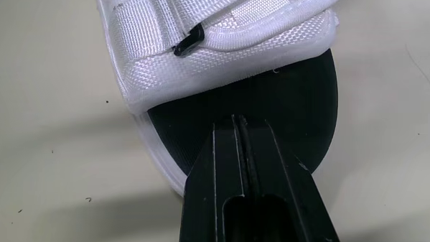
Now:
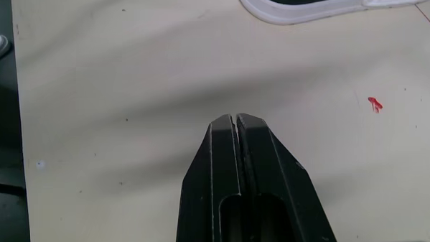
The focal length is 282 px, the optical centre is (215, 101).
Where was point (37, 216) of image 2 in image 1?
out of view
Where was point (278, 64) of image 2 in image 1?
hidden
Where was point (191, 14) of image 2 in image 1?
out of view
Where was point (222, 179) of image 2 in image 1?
on the gripper
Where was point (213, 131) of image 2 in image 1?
on the gripper
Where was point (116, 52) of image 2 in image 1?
hidden
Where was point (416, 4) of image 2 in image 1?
out of view
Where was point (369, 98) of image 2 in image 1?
out of view
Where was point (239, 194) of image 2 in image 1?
on the gripper
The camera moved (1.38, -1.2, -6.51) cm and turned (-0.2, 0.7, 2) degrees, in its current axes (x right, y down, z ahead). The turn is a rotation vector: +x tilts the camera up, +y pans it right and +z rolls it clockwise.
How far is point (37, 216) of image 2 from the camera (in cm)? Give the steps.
Same point in image 1: out of view, so can't triangulate
Depth ≈ 15.4 cm
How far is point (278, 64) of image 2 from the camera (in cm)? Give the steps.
Same point in image 1: hidden, so can't triangulate
Depth ≈ 22.3 cm
